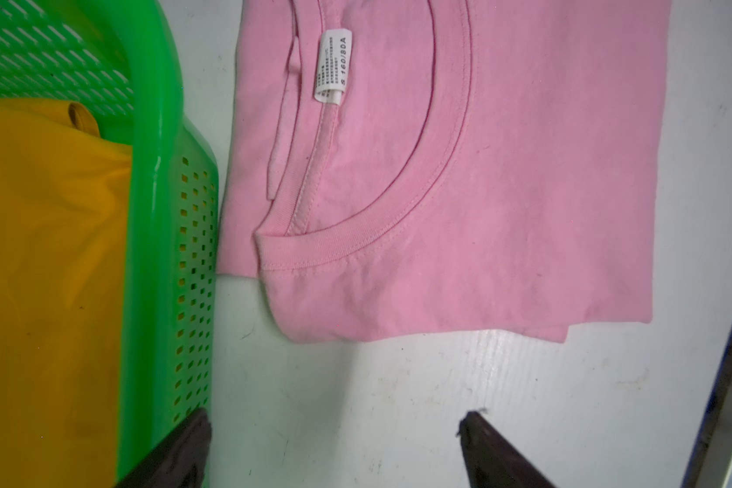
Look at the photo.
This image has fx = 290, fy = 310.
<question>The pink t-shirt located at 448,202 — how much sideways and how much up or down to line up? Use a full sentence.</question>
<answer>For the TCP to aim directly at the pink t-shirt located at 448,202, the required in-plane correction is 0.061 m to the right and 0.040 m up.</answer>
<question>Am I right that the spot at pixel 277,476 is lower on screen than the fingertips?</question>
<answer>Yes.</answer>
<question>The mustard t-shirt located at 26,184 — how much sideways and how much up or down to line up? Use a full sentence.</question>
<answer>For the TCP to aim directly at the mustard t-shirt located at 26,184, the required in-plane correction is 0.175 m to the left and 0.048 m up.</answer>
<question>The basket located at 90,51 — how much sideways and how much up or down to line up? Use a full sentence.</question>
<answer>For the TCP to aim directly at the basket, the required in-plane correction is 0.115 m to the left and 0.106 m up.</answer>
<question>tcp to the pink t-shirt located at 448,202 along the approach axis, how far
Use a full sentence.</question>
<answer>The forward distance from the fingertips along the gripper's axis to the pink t-shirt located at 448,202 is 0.095 m.</answer>
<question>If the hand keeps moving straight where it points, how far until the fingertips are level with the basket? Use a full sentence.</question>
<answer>The approach-axis offset between the TCP and the basket is 0.099 m.</answer>
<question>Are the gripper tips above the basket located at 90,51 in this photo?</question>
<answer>No.</answer>
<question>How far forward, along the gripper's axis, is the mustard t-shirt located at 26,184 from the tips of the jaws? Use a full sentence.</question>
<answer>Along the tool axis, the mustard t-shirt located at 26,184 sits beyond the tool tip by 0.102 m.</answer>
